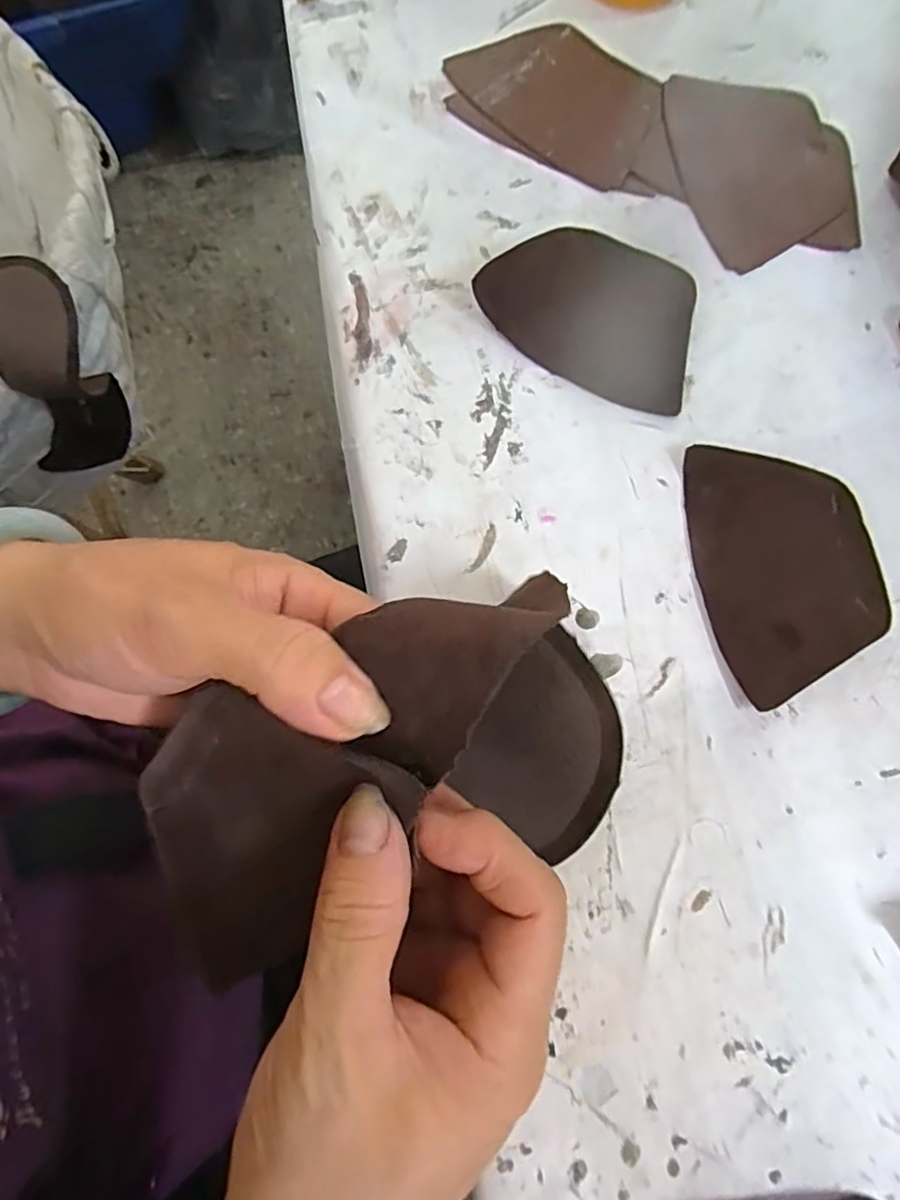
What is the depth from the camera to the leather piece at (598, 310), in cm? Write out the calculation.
Edge pixels: (476, 273), (687, 359)
Physical size across the line of sight ≈ 10.6 cm
Size in the image = √((687 − 476)² + (359 − 273)²) = 228 px
Focal length ≈ 620 px
Depth = focal length × physical size ÷ size in the image = 620 × 10.6 ÷ 228 = 28.8 cm
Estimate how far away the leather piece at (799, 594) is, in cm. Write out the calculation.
Edge pixels: (692, 445), (779, 707)
Physical size across the line of sight ≈ 11.6 cm
Size in the image = √((779 − 692)² + (707 − 445)²) = 276 px
Depth = focal length × physical size ÷ size in the image = 620 × 11.6 ÷ 276 = 26.1 cm
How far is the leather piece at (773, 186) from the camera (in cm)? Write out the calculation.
Edge pixels: (740, 85), (740, 274)
Physical size across the line of sight ≈ 9.7 cm
Size in the image = 274 − 85 = 189 px
Depth = focal length × physical size ÷ size in the image = 620 × 9.7 ÷ 189 = 31.8 cm
